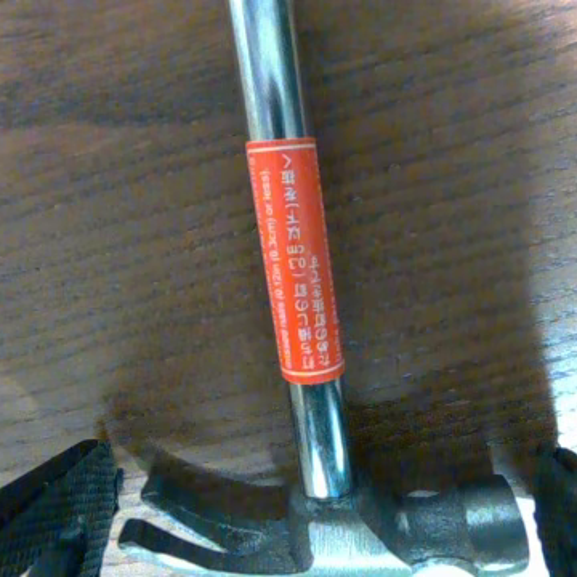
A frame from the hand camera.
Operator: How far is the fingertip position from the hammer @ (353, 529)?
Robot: Roughly 0.014 metres.
